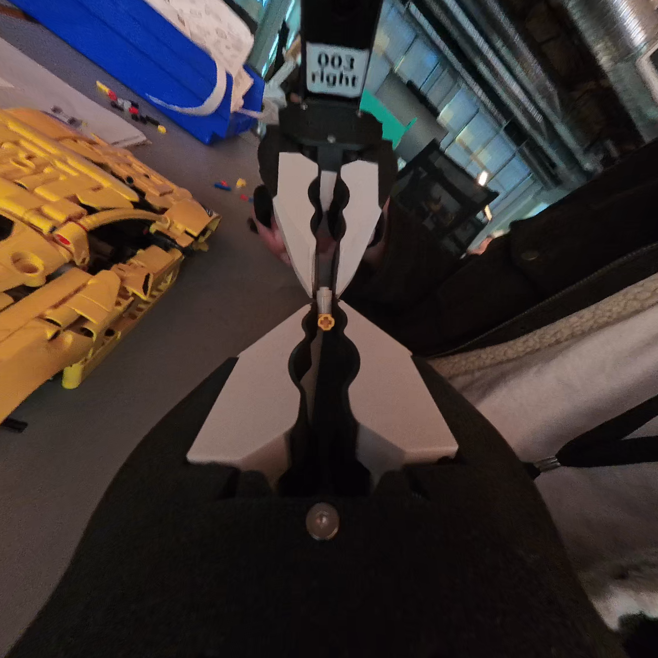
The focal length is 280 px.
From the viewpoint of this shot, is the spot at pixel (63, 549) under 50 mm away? no
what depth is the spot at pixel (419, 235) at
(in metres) 0.353
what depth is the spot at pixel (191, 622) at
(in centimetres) 3.9
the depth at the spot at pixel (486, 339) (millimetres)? 289
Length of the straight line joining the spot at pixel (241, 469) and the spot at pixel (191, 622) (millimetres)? 25
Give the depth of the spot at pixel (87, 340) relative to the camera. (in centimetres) 12.1
